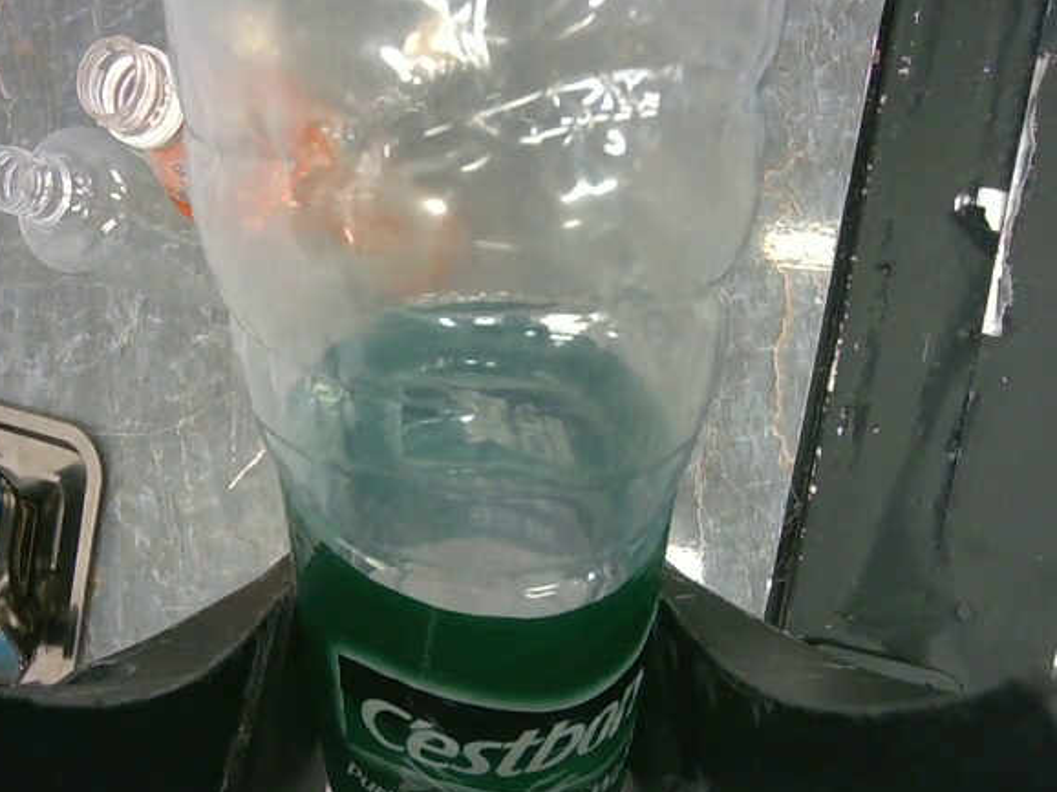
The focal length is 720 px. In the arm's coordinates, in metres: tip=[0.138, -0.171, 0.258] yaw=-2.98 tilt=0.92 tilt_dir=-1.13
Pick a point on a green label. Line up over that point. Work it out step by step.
Green label: pixel (478, 732)
Where the gripper would land: (641, 470)
Error right in the picture ≈ 0.024 m (as if seen from straight overhead; perspective puts the point's pixel left of the landing spot)
Error up in the picture ≈ -0.015 m
Picture right, in the arm's axes = (cos(yaw), sin(yaw)) = (cos(-2.98), sin(-2.98)) = (-0.987, -0.161)
Picture up, in the arm's axes = (-sin(yaw), cos(yaw)) = (0.161, -0.987)
Move = error right × picture right + error up × picture up = 0.024 × (-0.987, -0.161) + (-0.015) × (0.161, -0.987) = (-0.026, 0.011) m
Goal = tip + move = (0.138, -0.171) + (-0.026, 0.011) = (0.112, -0.160) m
Distance to move = √((-0.026)² + 0.011²) = 0.028 m
Lined up before moving (within 0.02 m)? 0.028 ≥ 0.02, so no
